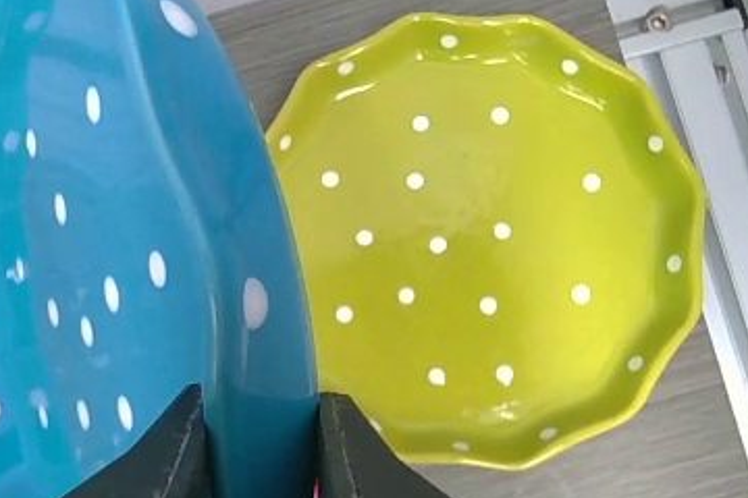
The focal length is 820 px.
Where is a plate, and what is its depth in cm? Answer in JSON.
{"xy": [495, 196], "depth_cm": 35.4}
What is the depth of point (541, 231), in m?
0.35
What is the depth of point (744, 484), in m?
0.34
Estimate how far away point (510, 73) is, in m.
0.36
